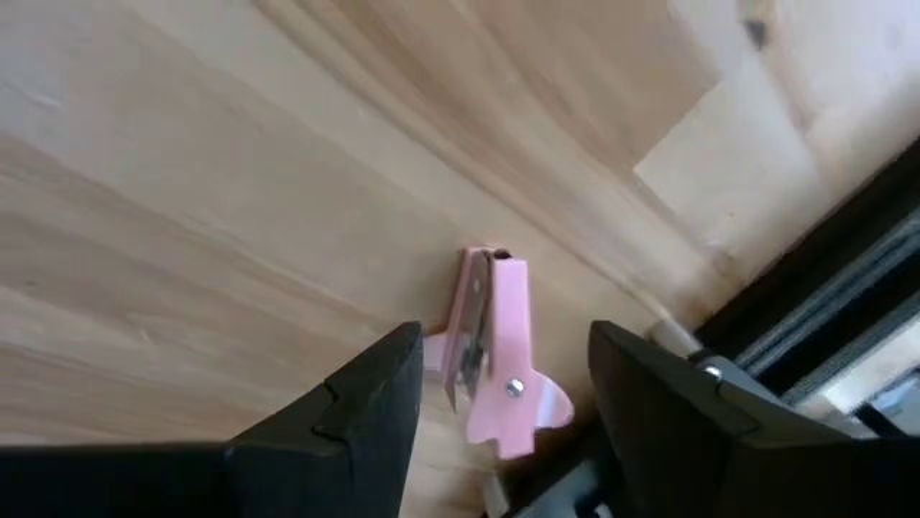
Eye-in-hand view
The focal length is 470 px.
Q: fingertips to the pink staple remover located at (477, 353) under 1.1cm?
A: no
